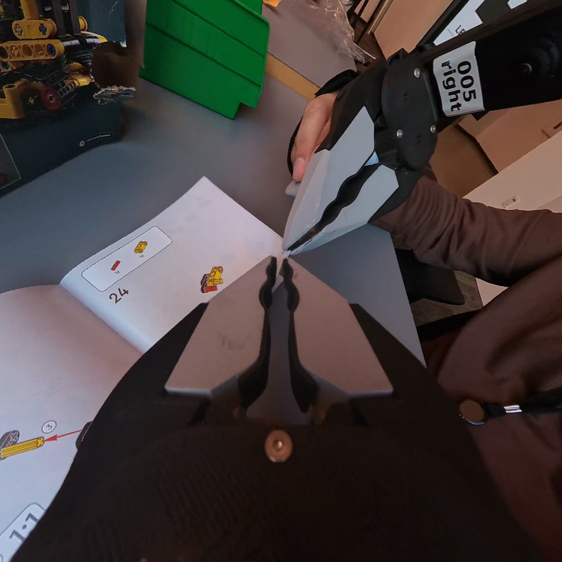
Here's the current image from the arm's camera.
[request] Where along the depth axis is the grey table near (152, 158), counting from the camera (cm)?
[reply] 21.5 cm
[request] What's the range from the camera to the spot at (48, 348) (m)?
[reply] 0.113 m
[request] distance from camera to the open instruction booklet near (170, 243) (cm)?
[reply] 18.1 cm
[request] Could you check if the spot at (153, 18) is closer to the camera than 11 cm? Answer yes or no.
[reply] No
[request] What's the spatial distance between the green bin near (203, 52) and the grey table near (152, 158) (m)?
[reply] 0.126 m
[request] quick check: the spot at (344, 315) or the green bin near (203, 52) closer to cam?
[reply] The spot at (344, 315)
